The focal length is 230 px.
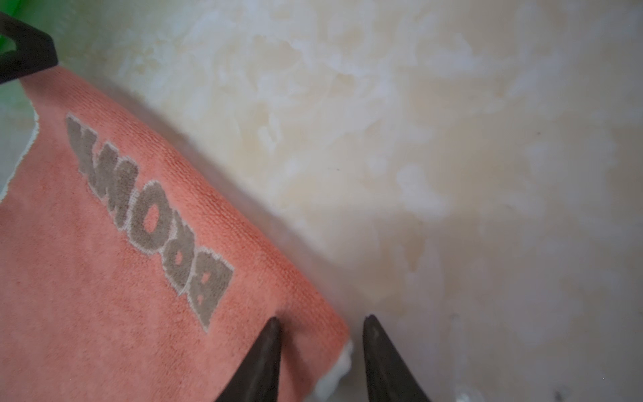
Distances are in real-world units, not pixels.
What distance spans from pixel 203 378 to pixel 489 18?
202 mm

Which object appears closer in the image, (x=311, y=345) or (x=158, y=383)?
(x=311, y=345)

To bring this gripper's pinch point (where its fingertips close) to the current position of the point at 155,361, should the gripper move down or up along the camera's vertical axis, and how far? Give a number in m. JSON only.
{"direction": "down", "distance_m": 0.028}

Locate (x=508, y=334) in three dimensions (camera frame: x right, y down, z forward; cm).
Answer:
(7.1, 4.7, 8.4)

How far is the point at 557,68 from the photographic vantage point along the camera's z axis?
89mm

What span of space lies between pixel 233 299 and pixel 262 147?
2.85 inches

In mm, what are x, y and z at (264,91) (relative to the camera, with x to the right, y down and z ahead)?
(-31, -57, 125)

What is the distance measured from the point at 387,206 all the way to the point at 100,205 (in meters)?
0.169

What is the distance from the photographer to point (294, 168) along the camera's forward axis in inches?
4.52

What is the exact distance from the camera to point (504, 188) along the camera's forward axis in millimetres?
89

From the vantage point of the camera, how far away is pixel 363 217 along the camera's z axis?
0.103 metres

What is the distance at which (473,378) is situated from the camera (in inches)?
3.38

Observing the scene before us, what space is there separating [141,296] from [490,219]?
0.580 feet

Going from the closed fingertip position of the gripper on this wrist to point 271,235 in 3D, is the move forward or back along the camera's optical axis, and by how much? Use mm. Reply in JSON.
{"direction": "forward", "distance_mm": 20}

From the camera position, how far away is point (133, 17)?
0.162 m

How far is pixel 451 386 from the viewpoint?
0.287ft

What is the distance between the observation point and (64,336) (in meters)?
0.140

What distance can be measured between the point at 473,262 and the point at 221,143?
0.136 meters

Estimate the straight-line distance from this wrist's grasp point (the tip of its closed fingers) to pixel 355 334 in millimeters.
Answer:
18

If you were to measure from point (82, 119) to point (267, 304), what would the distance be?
157 millimetres

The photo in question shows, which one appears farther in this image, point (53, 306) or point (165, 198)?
point (53, 306)

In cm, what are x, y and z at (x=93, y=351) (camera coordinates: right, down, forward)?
(-13.4, 8.3, 13.3)

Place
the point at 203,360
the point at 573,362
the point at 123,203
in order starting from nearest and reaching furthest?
the point at 573,362 < the point at 203,360 < the point at 123,203

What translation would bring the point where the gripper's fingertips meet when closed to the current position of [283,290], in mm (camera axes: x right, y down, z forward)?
(-15, -15, 1)

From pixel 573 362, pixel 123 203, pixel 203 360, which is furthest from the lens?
pixel 123 203

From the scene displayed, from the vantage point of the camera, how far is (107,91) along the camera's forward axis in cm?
16.1
